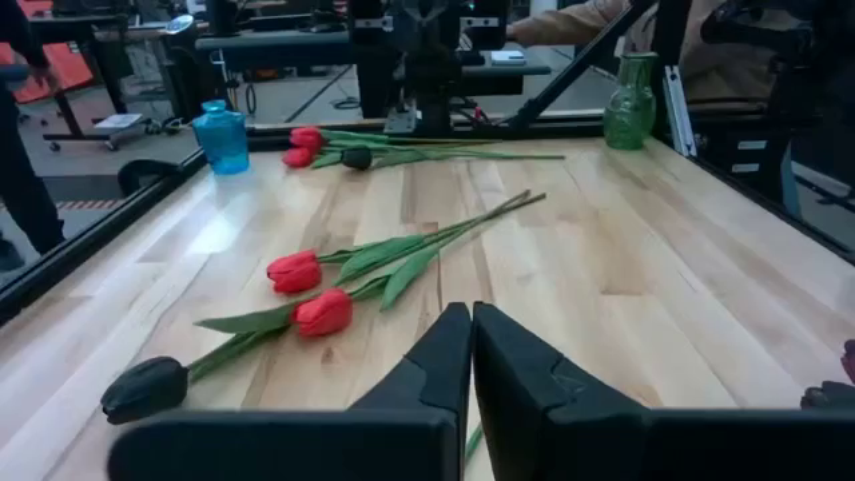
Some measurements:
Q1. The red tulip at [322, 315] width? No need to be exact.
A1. 3 centimetres

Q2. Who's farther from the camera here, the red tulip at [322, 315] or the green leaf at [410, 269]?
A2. the green leaf

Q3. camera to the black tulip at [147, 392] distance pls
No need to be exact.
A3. 26 centimetres

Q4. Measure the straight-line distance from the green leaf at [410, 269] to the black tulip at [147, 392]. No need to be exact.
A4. 22 centimetres

